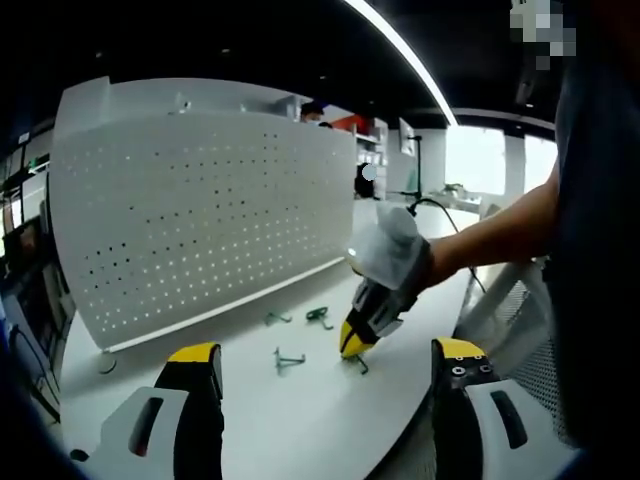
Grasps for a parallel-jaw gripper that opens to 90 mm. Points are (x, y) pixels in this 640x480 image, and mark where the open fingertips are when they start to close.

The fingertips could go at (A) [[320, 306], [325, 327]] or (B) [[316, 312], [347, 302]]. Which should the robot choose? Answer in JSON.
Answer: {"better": "A", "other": "slips"}

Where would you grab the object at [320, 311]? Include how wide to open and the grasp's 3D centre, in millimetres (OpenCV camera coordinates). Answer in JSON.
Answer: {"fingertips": [[296, 321], [337, 311]], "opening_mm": 80, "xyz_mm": [-11, 130, 370]}

